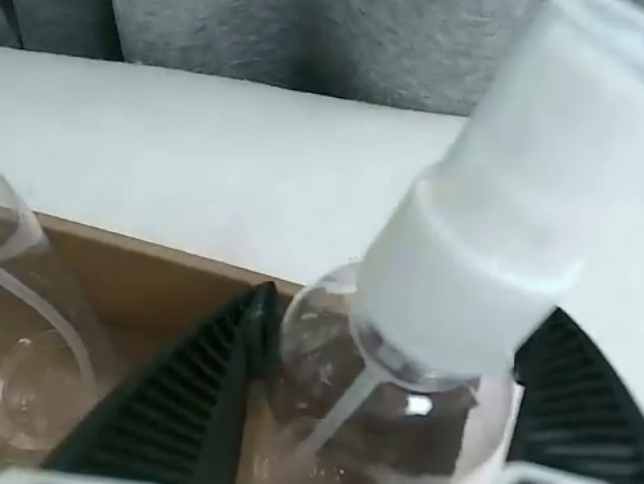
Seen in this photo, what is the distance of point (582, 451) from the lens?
3.36 inches

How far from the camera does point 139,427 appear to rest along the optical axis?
9.1cm

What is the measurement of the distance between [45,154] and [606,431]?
0.265 metres

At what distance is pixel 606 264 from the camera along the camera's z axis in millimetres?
237

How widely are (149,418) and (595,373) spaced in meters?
0.073

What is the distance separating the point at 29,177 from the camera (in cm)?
27.1

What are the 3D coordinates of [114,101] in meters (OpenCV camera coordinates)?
(-0.105, -0.071, 0.303)

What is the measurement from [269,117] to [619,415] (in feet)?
0.770

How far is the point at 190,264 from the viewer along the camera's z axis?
0.572 ft

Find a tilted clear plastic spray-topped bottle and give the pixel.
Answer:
(479, 243)

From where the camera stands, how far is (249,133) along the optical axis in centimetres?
29.0

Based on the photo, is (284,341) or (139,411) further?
(284,341)

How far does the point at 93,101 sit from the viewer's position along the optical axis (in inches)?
11.88

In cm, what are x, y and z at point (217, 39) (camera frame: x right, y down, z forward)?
(-5.4, -10.4, 30.6)

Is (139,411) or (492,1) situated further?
(492,1)

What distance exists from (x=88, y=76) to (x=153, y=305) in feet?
0.578

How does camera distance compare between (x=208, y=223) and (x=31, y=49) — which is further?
(x=31, y=49)

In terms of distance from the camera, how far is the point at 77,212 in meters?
0.265
